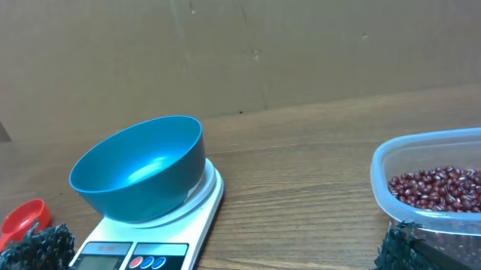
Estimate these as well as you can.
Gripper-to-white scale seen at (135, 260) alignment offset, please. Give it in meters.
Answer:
left by 0.101 m, down by 0.198 m
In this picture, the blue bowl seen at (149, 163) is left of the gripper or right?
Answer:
left
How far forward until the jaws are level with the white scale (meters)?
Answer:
0.176 m
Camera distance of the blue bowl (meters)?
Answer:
0.466 m
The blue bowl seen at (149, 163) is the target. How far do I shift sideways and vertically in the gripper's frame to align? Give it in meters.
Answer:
left by 0.118 m, down by 0.169 m
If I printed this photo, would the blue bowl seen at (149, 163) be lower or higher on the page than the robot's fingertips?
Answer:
higher
